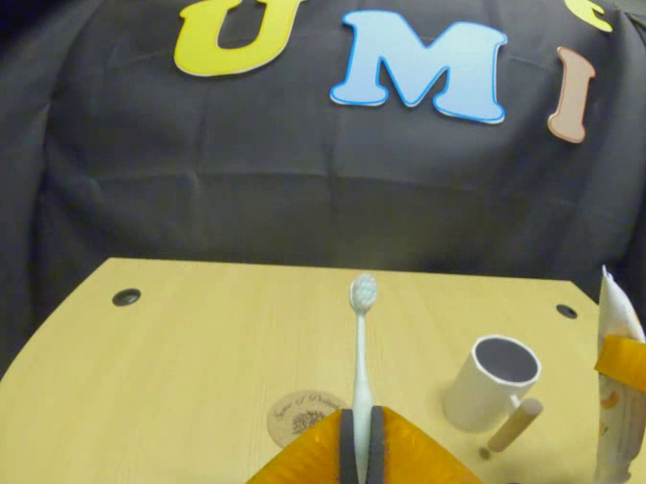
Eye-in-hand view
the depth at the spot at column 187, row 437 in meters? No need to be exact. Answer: 0.24
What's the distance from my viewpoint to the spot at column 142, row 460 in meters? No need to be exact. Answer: 0.20
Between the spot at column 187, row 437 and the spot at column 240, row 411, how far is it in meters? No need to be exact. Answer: 0.07
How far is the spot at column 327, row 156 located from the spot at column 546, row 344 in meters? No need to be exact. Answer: 0.67
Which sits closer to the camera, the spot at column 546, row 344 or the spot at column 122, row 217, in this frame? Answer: spot at column 546, row 344
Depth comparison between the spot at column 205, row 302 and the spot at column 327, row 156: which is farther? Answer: spot at column 327, row 156
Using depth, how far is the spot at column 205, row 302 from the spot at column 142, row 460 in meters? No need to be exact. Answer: 0.36
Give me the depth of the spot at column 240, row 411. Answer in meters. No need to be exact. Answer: 0.29
